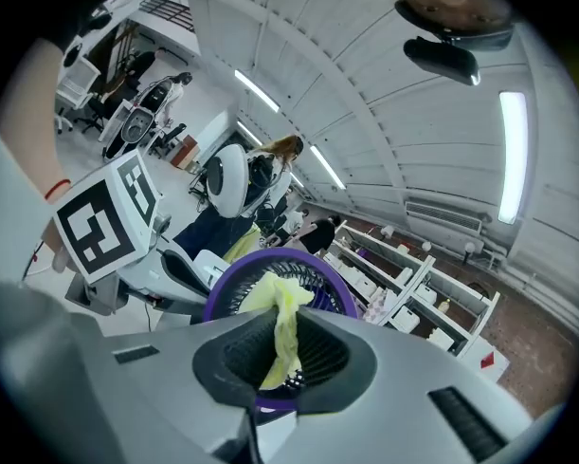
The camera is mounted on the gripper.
- please estimate depth for the spot at [258, 133]
Answer in metres.
= 4.41
- camera to the spot at [395, 176] distance pls
Answer in metres.
= 1.98
- Along the optical axis, what's the offset from the spot at [171, 243] to the spot at [362, 163]? Answer in metres.
= 2.42
- How far is the spot at [248, 127] from where the picture was taken? Answer in metres.
= 4.26
